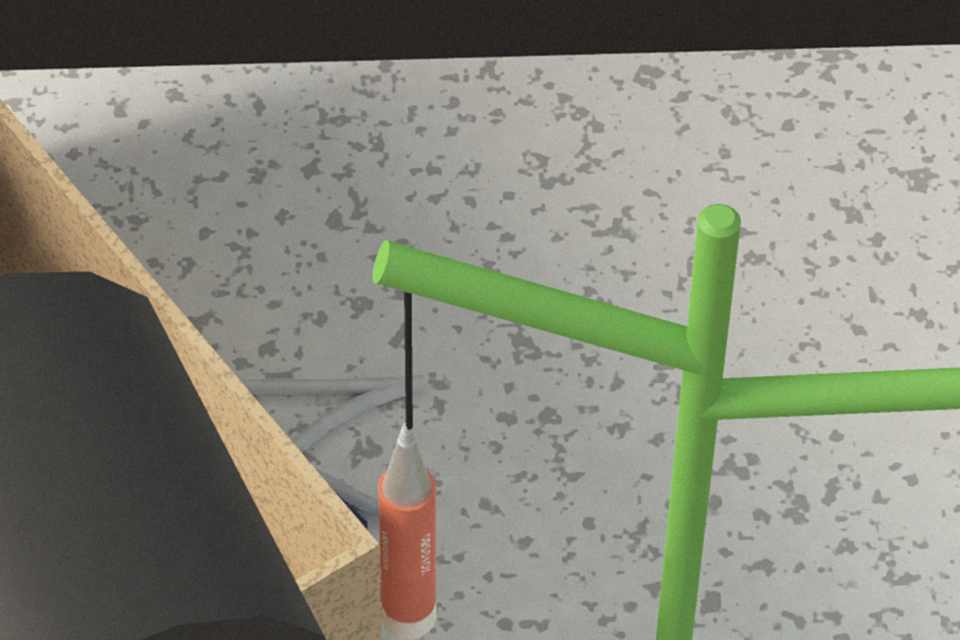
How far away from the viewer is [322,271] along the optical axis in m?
1.418

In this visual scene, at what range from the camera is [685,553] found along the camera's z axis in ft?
3.625

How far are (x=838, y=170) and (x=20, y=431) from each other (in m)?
0.811

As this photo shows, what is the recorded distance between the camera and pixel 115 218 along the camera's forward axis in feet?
4.706

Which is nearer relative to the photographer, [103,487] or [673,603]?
[103,487]

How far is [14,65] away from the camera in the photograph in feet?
5.517

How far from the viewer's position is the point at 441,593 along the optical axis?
4.330 feet

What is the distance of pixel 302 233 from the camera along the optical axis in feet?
4.693

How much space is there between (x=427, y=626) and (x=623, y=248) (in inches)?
12.69

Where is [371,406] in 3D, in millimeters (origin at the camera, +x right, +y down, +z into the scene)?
(-45, 36, 1371)

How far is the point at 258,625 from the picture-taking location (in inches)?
26.60

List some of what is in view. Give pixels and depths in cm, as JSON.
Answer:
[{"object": "marker", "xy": [407, 542], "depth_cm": 110.0}]

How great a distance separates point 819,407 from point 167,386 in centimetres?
36.4

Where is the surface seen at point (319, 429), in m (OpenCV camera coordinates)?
(-0.066, 0.045, 1.360)

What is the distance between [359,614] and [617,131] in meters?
0.426

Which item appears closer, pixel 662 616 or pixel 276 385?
pixel 662 616

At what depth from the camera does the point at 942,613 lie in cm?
131.7

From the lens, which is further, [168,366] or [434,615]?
[434,615]
